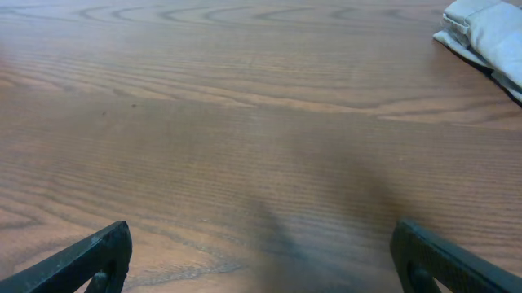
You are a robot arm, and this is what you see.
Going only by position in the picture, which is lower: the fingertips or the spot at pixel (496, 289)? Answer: the spot at pixel (496, 289)
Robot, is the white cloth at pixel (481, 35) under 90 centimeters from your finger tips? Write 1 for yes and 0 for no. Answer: 1
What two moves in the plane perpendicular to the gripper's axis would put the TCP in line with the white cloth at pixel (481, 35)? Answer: 26.7 centimeters right and 6.1 centimeters up
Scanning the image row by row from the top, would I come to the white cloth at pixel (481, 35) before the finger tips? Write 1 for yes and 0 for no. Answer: 1
